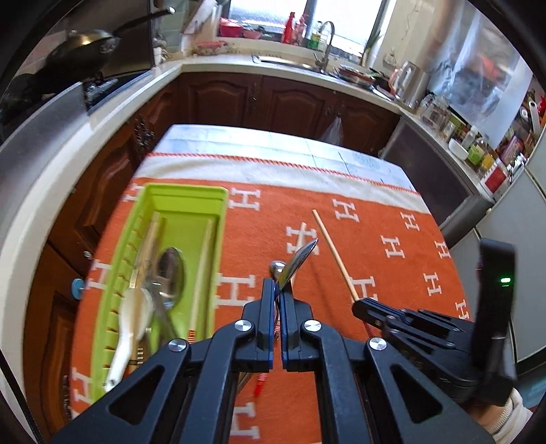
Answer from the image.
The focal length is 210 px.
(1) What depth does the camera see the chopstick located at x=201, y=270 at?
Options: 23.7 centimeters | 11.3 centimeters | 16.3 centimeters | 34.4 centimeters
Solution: 23.7 centimeters
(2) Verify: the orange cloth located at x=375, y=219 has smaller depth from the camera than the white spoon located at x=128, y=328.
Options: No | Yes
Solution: No
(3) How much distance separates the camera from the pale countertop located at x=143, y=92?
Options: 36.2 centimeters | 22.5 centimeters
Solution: 36.2 centimeters
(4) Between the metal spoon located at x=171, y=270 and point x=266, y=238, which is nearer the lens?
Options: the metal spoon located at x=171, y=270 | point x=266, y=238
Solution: the metal spoon located at x=171, y=270
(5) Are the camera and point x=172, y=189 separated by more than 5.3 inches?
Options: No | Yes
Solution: Yes
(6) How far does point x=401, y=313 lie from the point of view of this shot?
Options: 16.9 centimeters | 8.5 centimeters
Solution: 16.9 centimeters
